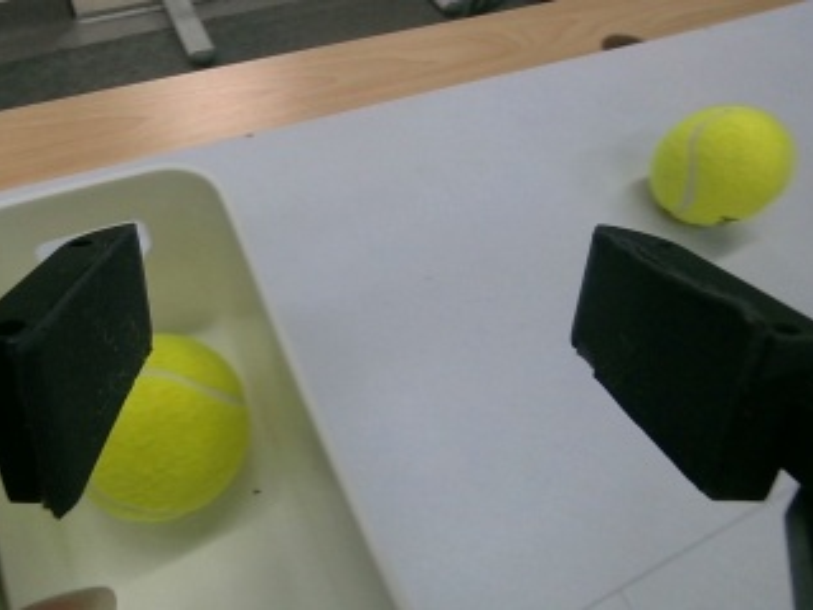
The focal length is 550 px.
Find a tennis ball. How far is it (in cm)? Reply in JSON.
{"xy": [722, 166], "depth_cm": 28.8}
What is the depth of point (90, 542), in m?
0.213
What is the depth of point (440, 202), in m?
0.329
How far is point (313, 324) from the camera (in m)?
0.276
